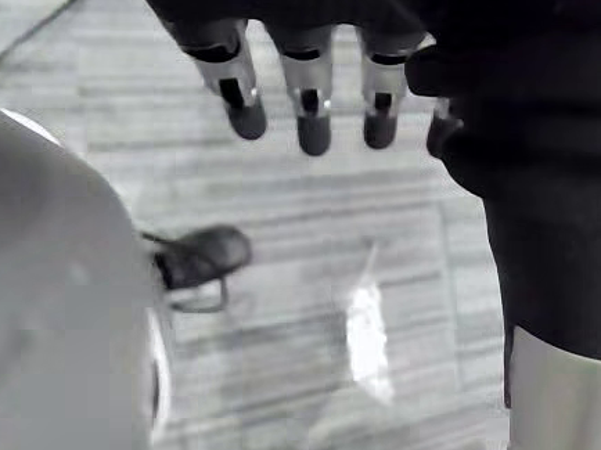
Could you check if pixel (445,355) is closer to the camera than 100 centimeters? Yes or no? Yes
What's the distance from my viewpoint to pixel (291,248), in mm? I'd say 612 millimeters.
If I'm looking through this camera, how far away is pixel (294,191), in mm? It's 622 millimeters away.
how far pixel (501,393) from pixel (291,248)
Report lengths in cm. ~44 centimeters
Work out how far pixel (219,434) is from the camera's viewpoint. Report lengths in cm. Estimated at 56 centimeters.
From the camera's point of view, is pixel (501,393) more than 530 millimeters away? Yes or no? Yes
